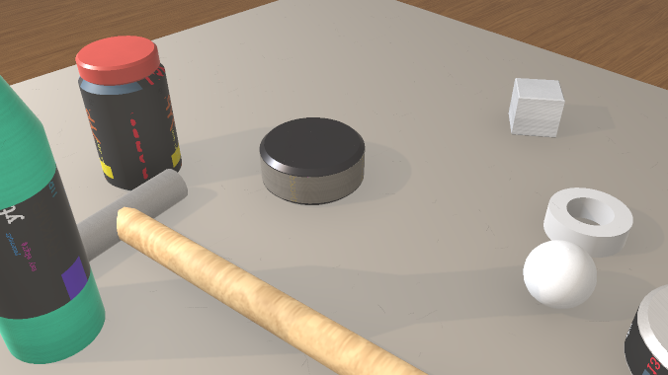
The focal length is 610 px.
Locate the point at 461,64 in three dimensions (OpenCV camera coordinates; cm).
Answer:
(14.1, -13.6, 67.9)

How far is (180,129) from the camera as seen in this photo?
1.872ft

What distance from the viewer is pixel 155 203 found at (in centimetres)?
45.0

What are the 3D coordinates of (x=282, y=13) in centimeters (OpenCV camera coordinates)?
(-6.9, -23.3, 81.0)

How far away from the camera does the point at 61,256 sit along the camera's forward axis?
0.327 m

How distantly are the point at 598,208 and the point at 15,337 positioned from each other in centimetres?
39.9

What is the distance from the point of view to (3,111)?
279mm

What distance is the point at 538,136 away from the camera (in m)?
0.557

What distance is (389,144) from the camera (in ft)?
1.797

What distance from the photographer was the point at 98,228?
1.372 ft

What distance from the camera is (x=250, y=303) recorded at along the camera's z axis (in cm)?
36.6

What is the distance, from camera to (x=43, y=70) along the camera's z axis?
2409 mm

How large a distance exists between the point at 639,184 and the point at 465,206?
0.481 ft

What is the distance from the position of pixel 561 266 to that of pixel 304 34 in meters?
0.485

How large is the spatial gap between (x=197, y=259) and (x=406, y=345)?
0.144m

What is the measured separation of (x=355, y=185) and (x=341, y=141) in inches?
1.45

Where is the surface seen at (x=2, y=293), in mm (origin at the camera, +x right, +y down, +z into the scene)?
(-178, 57, 319)

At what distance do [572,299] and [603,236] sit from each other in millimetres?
72
